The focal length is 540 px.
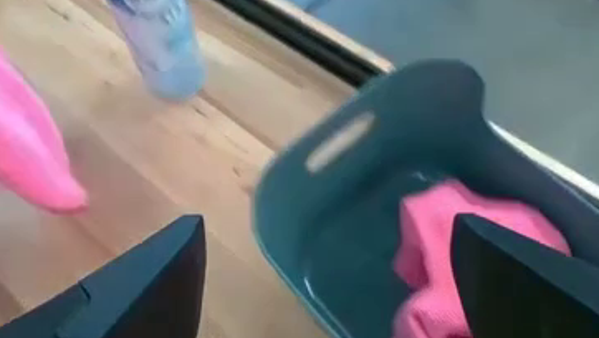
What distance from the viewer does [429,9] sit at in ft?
5.603

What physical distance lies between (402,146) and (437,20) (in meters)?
1.387

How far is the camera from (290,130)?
0.472m

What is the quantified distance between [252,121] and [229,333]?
183 millimetres

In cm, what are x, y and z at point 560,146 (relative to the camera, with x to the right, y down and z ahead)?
(69.5, -6.1, 145.0)

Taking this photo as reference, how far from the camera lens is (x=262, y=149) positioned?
1.520 ft

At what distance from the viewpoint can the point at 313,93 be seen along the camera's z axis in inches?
19.27

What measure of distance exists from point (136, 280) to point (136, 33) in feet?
1.222

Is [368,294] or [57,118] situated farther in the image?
[57,118]

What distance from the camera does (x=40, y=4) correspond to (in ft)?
1.848

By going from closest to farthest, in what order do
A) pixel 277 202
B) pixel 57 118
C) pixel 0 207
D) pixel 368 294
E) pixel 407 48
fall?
pixel 277 202 < pixel 368 294 < pixel 0 207 < pixel 57 118 < pixel 407 48

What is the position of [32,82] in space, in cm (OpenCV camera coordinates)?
(-26.0, -8.5, 51.1)

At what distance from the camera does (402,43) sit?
5.377 feet

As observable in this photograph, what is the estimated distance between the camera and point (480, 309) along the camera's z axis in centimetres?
9.6

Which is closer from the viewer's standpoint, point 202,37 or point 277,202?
point 277,202

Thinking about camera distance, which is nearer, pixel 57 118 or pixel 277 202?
pixel 277 202

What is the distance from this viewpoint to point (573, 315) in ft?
0.232

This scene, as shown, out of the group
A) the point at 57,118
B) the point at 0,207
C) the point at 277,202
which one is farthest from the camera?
the point at 57,118

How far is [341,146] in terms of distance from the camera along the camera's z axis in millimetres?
370

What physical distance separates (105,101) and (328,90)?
0.684ft

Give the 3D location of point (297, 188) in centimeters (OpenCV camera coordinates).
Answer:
(-0.2, 1.2, 36.3)

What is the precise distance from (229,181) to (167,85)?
0.104 m

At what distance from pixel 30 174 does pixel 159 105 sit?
19.3 cm
